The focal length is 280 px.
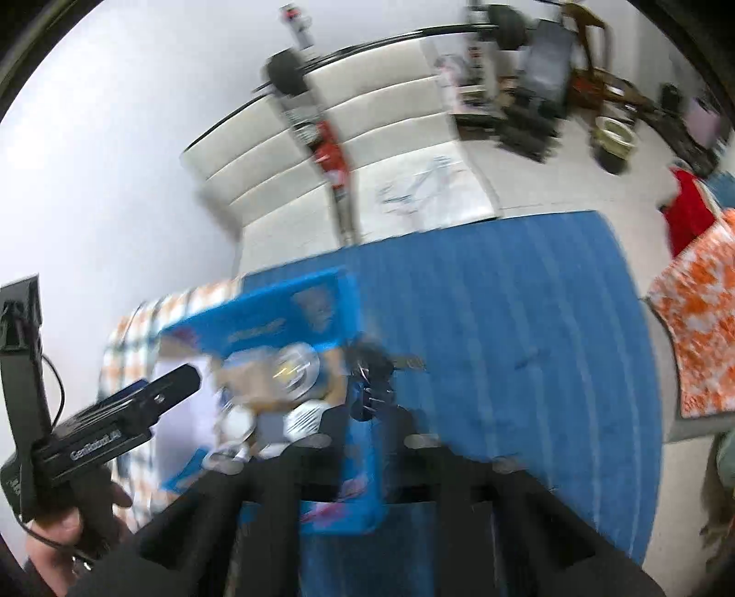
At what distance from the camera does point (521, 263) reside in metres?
0.34

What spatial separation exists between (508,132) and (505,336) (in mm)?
1444

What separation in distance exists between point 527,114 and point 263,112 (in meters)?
1.24

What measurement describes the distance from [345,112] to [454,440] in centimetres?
92.2

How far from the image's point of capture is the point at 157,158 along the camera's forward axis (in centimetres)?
74.1

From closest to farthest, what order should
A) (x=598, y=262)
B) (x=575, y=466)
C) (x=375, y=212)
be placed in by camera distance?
(x=575, y=466) < (x=598, y=262) < (x=375, y=212)

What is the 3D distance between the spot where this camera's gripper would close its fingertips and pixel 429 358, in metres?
0.23

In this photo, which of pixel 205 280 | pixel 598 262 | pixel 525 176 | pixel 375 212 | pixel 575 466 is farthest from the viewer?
pixel 525 176

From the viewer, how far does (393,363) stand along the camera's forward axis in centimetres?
12.0

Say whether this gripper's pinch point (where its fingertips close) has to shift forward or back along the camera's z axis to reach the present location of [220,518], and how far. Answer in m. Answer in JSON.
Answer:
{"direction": "back", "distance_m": 0.077}

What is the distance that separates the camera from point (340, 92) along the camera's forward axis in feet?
2.22

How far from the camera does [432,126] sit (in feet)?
2.62

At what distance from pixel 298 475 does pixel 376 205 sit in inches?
33.86

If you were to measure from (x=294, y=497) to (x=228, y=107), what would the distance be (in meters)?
1.74

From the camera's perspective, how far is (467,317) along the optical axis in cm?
34.4

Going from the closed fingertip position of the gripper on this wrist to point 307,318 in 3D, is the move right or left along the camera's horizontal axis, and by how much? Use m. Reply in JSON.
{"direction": "left", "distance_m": 0.071}

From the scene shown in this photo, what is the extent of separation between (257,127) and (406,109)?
19.32 inches

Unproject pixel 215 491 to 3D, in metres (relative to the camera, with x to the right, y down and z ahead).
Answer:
(-0.043, 0.052, 0.061)

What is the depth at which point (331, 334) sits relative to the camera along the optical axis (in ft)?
1.20

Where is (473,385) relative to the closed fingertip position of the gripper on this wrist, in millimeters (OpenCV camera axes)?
(130, 52, 185)

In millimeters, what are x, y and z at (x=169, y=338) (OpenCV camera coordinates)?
(-310, 43, 372)

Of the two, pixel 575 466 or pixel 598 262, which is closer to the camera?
pixel 575 466

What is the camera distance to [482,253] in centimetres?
36.5

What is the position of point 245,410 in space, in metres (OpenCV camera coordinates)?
(-0.177, 0.146, 0.375)

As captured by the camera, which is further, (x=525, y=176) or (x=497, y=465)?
(x=525, y=176)

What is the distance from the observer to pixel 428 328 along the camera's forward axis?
1.169 ft

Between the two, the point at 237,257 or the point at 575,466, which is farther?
the point at 237,257
